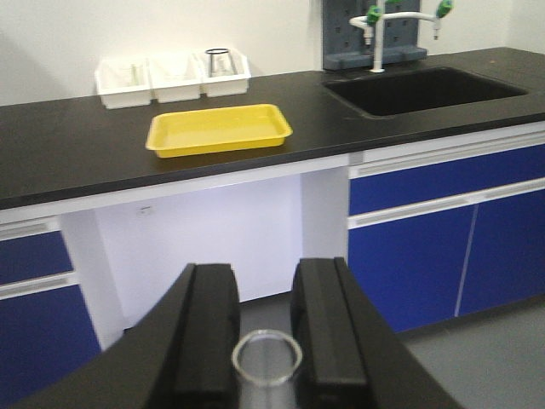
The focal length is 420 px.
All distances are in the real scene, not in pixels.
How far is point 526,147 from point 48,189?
46.39 inches

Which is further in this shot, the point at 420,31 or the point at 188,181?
the point at 420,31

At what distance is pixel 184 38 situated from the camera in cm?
149.0

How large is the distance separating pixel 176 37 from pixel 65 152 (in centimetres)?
66.5

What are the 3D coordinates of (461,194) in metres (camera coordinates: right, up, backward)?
(0.542, -0.021, -1.148)

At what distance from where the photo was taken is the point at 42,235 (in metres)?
0.91

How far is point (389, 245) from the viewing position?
1167mm

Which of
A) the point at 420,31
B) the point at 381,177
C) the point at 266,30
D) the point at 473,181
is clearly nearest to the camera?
the point at 381,177

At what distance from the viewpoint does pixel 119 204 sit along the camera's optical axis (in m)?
1.29

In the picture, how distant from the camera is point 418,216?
1.15 meters

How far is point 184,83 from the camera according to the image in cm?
132.8

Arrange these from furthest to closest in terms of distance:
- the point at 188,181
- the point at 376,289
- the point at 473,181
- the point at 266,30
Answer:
the point at 266,30 > the point at 376,289 > the point at 473,181 > the point at 188,181

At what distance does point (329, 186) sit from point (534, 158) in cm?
56.4

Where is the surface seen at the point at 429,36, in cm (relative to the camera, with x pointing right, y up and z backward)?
(67.9, 61.4, -171.9)

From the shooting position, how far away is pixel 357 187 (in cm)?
105.2

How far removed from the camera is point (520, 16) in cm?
172.0

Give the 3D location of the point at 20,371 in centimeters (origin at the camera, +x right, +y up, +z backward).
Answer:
(-60.7, -46.4, -105.7)

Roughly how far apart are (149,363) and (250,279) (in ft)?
4.96

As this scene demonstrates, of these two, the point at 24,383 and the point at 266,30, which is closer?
the point at 24,383

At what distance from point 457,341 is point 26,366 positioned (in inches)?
49.90

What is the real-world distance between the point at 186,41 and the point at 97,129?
1.739 feet

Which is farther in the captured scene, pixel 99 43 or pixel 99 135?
pixel 99 43

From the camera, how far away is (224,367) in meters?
0.08
